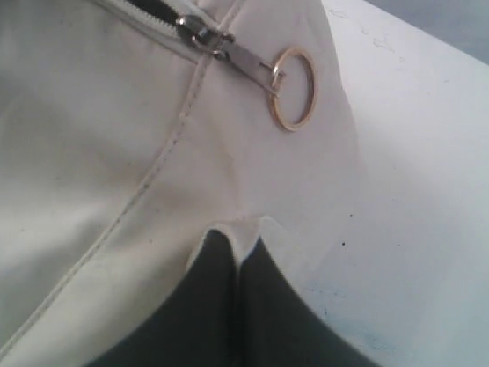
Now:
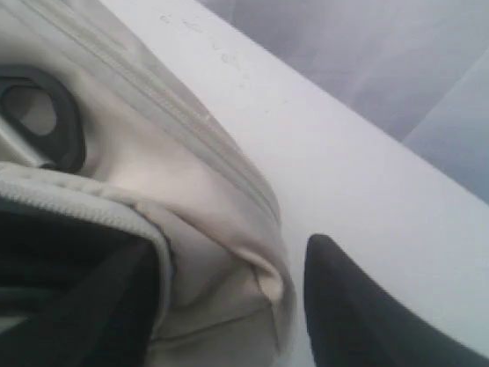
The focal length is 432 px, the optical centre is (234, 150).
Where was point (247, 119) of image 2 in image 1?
[413, 101]
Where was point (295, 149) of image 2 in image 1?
[470, 127]
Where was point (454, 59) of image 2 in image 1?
out of view
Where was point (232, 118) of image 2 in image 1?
[397, 101]
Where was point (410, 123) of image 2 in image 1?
out of view
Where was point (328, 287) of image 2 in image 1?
on the gripper
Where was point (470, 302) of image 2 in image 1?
out of view
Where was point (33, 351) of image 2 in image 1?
on the gripper
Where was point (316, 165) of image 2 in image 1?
out of view
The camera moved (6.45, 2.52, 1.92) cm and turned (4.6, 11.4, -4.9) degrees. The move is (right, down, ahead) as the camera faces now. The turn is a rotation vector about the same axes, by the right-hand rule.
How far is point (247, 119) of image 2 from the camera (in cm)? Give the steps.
Match in image 1: (413, 101)
Lens distortion: small
Corrected for the turn = (413, 101) rotated by (-4.6, -11.4, 4.9) degrees = (320, 149)
Disparity in x = 320 - 247 = 73 px
Pixels from centre = 320 - 234 = 86 px
Depth = (focal length * move right - pixels from centre * move ahead) / disparity = (432 * 6.45 - 86 * 1.92) / 73 = (2786.4 - 165.12) / 73 = 2621.28 / 73 = 35.9 cm
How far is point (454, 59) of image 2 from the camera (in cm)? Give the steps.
Match in image 1: out of view, so can't triangulate
Depth ~ 36.5 cm
